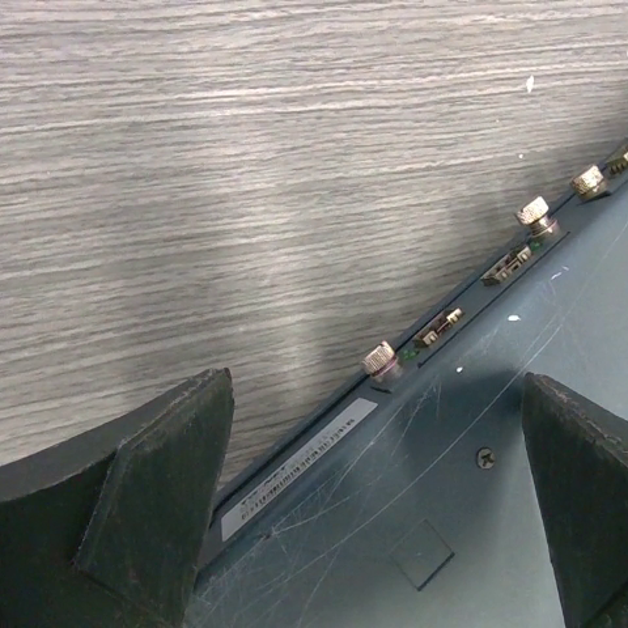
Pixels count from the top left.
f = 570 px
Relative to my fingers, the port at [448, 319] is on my right.
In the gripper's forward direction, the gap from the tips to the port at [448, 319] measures 0.021m.
